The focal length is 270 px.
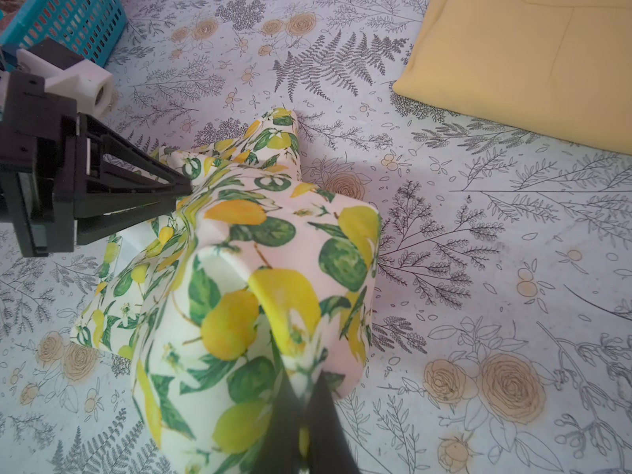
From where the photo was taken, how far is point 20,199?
0.138m

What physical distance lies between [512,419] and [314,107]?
0.300 meters

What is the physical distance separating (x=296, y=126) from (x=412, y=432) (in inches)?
10.10

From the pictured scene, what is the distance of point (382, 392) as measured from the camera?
0.198 metres

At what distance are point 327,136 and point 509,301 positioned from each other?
0.207 m

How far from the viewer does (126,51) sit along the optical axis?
390 millimetres

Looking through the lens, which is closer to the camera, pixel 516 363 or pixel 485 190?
pixel 516 363

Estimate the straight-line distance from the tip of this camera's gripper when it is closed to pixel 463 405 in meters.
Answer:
0.152

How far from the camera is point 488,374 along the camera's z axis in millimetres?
192

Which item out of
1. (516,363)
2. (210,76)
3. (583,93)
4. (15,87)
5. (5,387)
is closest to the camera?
(15,87)

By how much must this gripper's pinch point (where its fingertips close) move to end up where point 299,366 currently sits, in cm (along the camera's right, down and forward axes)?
(0.0, -1.4, -2.0)

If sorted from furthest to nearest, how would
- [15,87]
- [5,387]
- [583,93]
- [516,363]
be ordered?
[5,387] > [583,93] > [516,363] > [15,87]

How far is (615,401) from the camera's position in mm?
177

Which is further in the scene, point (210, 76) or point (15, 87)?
point (210, 76)

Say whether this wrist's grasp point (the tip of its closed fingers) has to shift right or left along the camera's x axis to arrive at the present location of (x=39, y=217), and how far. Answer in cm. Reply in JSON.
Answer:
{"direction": "left", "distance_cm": 15.7}

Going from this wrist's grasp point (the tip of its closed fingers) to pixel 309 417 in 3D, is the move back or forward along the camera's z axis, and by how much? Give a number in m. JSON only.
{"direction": "back", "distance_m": 0.024}

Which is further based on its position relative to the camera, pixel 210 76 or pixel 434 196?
pixel 210 76

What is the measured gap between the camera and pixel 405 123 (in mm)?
267

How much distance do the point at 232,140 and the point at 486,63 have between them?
0.251 metres

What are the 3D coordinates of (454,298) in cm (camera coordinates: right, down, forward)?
(10.6, 4.4, 21.0)

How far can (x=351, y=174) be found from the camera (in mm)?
259

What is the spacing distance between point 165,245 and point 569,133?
0.336 meters

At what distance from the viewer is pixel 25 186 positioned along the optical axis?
0.135 meters

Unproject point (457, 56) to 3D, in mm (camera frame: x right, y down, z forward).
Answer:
(130, -156, 247)

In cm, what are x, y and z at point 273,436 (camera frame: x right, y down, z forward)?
(-1.0, 4.5, 6.5)

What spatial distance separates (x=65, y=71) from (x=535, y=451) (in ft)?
1.284

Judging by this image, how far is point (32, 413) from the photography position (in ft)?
0.778
